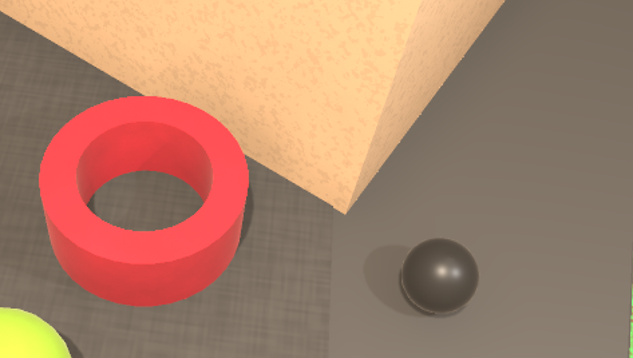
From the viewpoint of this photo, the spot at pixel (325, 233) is 48.7 cm away.
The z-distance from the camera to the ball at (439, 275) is 43.8 cm.
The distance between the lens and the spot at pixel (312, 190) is 50.0 cm.
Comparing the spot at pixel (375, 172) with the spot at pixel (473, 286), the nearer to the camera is the spot at pixel (473, 286).
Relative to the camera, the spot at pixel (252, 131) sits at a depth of 49.2 cm.
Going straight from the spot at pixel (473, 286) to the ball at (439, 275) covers 2.1 cm.
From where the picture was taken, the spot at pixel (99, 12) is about 49.3 cm away.
